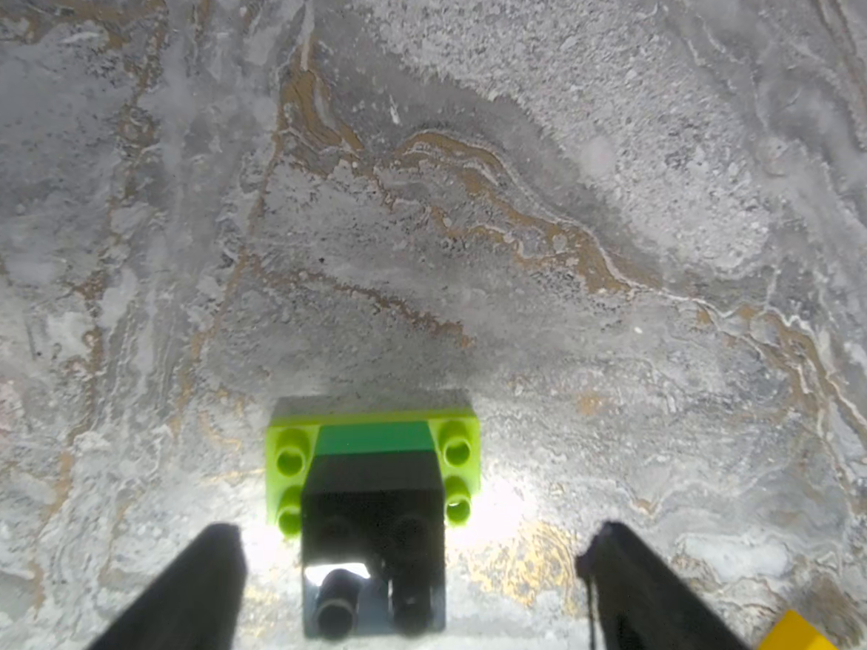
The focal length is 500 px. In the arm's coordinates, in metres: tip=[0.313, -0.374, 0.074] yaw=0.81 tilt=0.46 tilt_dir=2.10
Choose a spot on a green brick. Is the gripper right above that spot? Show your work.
Green brick: pixel (373, 440)
Going straight down, the gripper lands at: (409, 505)
Offset right in the image ≈ -0.008 m
Offset up in the image ≈ 0.005 m
Image right, in the arm's axes = (cos(yaw), sin(yaw)) = (cos(0.81), sin(0.81)) = (0.689, 0.724)
Image up, in the arm's axes = (-sin(yaw), cos(yaw)) = (-0.724, 0.689)
Move = offset right × image right + offset up × image up = -0.008 × (0.689, 0.724) + 0.005 × (-0.724, 0.689) = (-0.009, -0.002) m
New position = tip + move = (0.313, -0.374) + (-0.009, -0.002) = (0.304, -0.376) m
Distance to move = √((-0.009)² + (-0.002)²) = 0.009 m
Lined up (within 0.02 m)? 0.009 < 0.02, so yes
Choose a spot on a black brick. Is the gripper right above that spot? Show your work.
Black brick: pixel (373, 520)
Going straight down, the gripper lands at: (409, 505)
Offset right in the image ≈ -0.009 m
Offset up in the image ≈ -0.003 m
Image right, in the arm's axes = (cos(yaw), sin(yaw)) = (cos(0.81), sin(0.81)) = (0.689, 0.724)
Image up, in the arm's axes = (-sin(yaw), cos(yaw)) = (-0.724, 0.689)
Move = offset right × image right + offset up × image up = -0.009 × (0.689, 0.724) + (-0.003) × (-0.724, 0.689) = (-0.004, -0.009) m
New position = tip + move = (0.313, -0.374) + (-0.004, -0.009) = (0.309, -0.383) m
Distance to move = √((-0.004)² + (-0.009)²) = 0.010 m
Lined up (within 0.02 m)? 0.010 < 0.02, so yes
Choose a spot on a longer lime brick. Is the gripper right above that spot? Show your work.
Longer lime brick: pixel (289, 467)
Going straight down, the gripper lands at: (409, 505)
Offset right in the image ≈ -0.031 m
Offset up in the image ≈ -0.002 m
Image right, in the arm's axes = (cos(yaw), sin(yaw)) = (cos(0.81), sin(0.81)) = (0.689, 0.724)
Image up, in the arm's axes = (-sin(yaw), cos(yaw)) = (-0.724, 0.689)
Move = offset right × image right + offset up × image up = -0.031 × (0.689, 0.724) + (-0.002) × (-0.724, 0.689) = (-0.020, -0.024) m
New position = tip + move = (0.313, -0.374) + (-0.020, -0.024) = (0.293, -0.398) m
Distance to move = √((-0.020)² + (-0.024)²) = 0.031 m
Lined up (within 0.02 m)? 0.031 ≥ 0.02, so no
